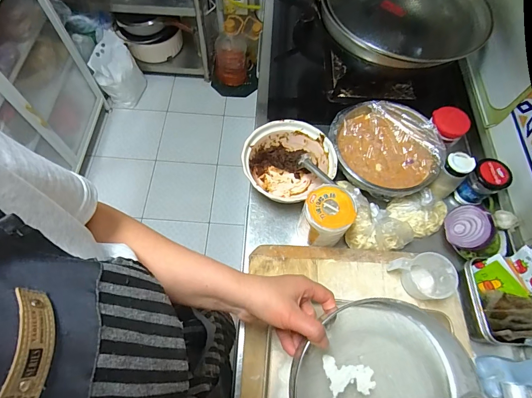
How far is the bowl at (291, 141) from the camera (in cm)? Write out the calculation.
Edge pixels: (241, 161), (338, 161)
True size ≈ 19.8 cm
Apparent size = 338 − 241 = 97 px
Focal length ≈ 330 px
Depth = focal length × true size ÷ apparent size = 330 × 19.8 ÷ 97 = 67.4 cm
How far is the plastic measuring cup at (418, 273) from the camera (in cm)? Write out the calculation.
Edge pixels: (388, 272), (457, 273)
True size ≈ 11.6 cm
Apparent size = √((457 − 388)² + (273 − 272)²) = 69 px
Depth = focal length × true size ÷ apparent size = 330 × 11.6 ÷ 69 = 55.5 cm
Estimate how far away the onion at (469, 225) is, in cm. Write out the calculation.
Edge pixels: (443, 227), (495, 227)
True size ≈ 9.1 cm
Apparent size = 495 − 443 = 52 px
Depth = focal length × true size ÷ apparent size = 330 × 9.1 ÷ 52 = 57.8 cm
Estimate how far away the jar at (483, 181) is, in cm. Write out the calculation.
Edge pixels: (498, 160), (462, 204)
True size ≈ 11.3 cm
Apparent size = √((498 − 462)² + (204 − 160)²) = 57 px
Depth = focal length × true size ÷ apparent size = 330 × 11.3 ÷ 57 = 65.4 cm
